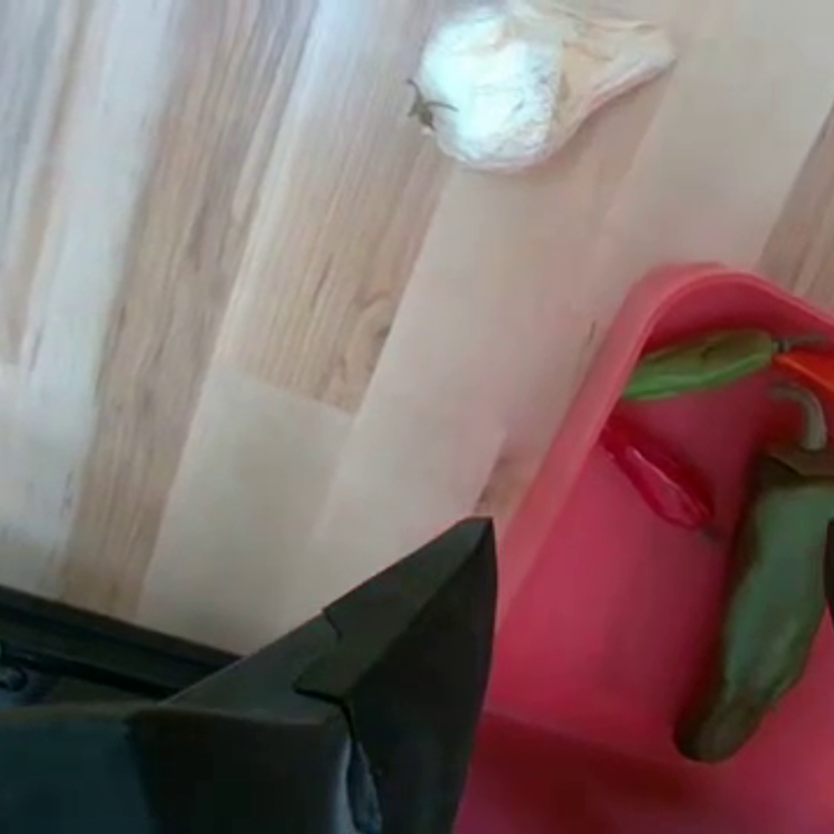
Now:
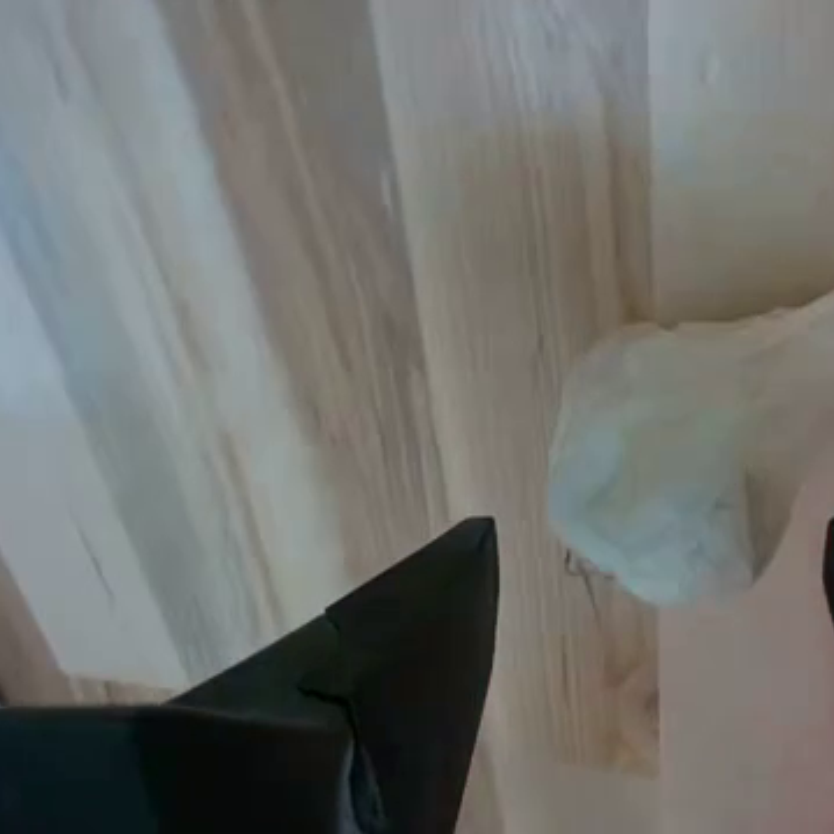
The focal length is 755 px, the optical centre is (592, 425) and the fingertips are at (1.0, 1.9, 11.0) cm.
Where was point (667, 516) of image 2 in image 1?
[517, 66]
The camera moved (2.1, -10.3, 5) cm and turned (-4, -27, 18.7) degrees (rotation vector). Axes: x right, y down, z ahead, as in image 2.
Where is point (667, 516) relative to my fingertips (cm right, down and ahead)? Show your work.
Same point in image 1: (517, 66)
Lens distortion: small
Without the rotation = (517, 66) rotated by (4, 27, -18.7) degrees = (750, -26)
Disparity in y = -26 − 516 = -542 px
Pixels from centre = -26 − 425 = -451 px
Depth = (focal length × move down − pixels from centre × move ahead) / disparity = (755 × (-10.3) − (-451) × 5) / (-542) = (-7776.5 − (-2255)) / (-542) = -5521.5 / (-542) = 10.2 cm
Right of the camera = (x − centre x) × depth / focal length = (667 − 592) × 10.2 / 755 = 1.0 cm
Down from the camera = (y − centre y) × depth / focal length = (516 − 425) × 10.2 / 755 = 1.2 cm
From the fingertips = (right, down, depth) − fingertips = (1.0, 1.2, 10.2) − (1.0, 1.9, 11.0) = (0.0, -0.7, -0.8) cm
Between the fingers? yes
